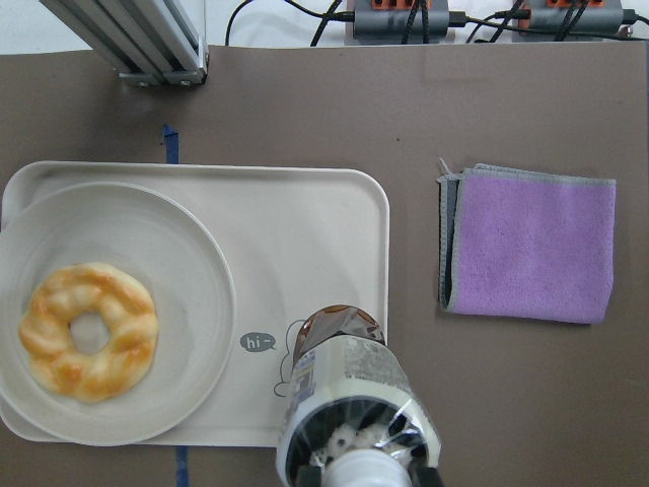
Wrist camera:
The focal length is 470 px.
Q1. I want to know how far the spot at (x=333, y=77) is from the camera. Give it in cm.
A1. 38.5 centimetres

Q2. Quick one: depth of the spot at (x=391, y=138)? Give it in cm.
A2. 38.5 centimetres

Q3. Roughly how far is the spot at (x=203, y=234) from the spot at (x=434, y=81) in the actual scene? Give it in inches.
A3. 8.8 inches

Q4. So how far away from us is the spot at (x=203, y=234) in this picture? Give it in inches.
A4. 14.0 inches

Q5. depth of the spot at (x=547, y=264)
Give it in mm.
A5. 372 millimetres

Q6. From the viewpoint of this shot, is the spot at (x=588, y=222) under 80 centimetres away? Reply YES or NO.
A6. YES

